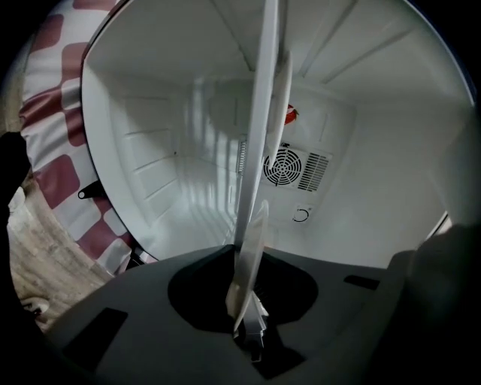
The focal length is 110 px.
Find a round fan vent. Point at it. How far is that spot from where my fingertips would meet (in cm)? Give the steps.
Where the fingertips would meet: pixel (247, 243), depth ≈ 11.0 cm
Round fan vent: pixel (284, 171), depth ≈ 23.3 cm
Forward = object depth - fingertip depth = 23.3 - 11.0 = 12.3 cm
Right of the fingertips ≈ 8.8 cm
Down from the fingertips ≈ -9.5 cm
Distance = sqrt(forward^2 + right^2 + down^2) = sqrt(12.3^2 + 8.8^2 + (-9.5)^2) = 17.9 cm
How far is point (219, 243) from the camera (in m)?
0.259
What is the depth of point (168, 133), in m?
0.202
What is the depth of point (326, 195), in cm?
23.4
